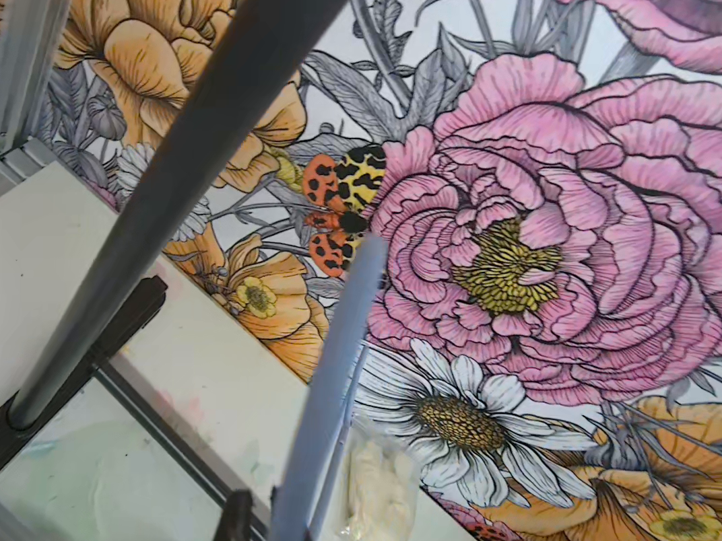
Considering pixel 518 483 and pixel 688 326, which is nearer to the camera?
pixel 688 326

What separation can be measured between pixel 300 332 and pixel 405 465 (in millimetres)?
224

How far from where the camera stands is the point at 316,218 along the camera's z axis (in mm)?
473

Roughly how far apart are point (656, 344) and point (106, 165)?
589 mm

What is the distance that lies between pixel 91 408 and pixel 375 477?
354 mm

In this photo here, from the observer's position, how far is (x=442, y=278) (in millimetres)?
483

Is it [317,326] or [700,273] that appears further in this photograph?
[317,326]

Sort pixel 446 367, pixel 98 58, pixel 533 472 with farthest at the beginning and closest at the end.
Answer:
pixel 533 472 > pixel 446 367 > pixel 98 58

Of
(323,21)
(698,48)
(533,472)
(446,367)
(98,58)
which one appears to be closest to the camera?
(323,21)

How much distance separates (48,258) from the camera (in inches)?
16.89

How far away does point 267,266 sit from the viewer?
52.7cm

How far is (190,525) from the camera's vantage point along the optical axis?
42.7 centimetres

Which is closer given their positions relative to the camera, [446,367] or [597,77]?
[597,77]

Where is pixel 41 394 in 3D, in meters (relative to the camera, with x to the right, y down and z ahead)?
(-0.218, 0.080, 0.274)

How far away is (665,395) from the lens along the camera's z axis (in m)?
0.505

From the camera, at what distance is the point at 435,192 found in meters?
0.431

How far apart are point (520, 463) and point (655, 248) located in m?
0.311

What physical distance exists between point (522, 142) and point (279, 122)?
0.206 meters

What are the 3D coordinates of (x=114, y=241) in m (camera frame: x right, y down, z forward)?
(-0.100, -0.011, 0.169)

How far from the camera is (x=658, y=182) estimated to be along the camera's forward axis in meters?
0.391

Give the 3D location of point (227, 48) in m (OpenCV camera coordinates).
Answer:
(-0.036, -0.056, 0.116)

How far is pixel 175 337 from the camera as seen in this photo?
50.1cm

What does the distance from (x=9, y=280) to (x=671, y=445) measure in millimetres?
688
